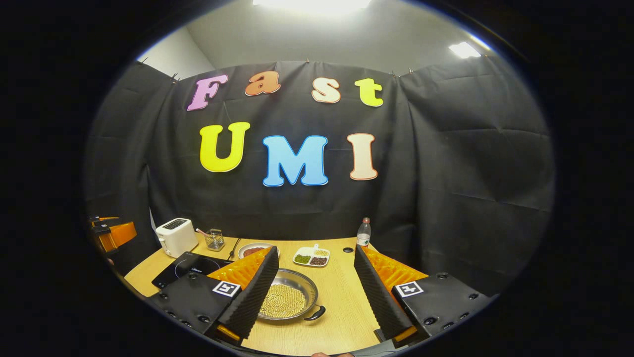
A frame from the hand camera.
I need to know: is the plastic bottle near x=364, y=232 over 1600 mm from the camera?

No.

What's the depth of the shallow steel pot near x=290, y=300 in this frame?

Roughly 392 mm from the viewpoint.

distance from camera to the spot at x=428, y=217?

About 711 mm.

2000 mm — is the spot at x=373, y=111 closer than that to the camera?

Yes.

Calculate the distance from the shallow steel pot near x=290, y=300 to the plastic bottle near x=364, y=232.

Looks like 454 mm.

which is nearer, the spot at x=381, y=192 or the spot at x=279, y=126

The closer one is the spot at x=279, y=126.

